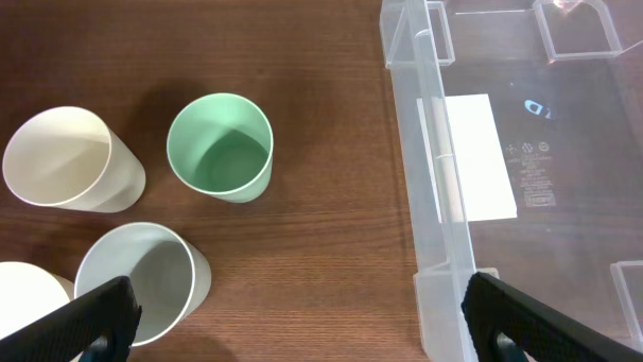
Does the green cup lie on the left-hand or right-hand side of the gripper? left
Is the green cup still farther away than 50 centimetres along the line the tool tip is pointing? No
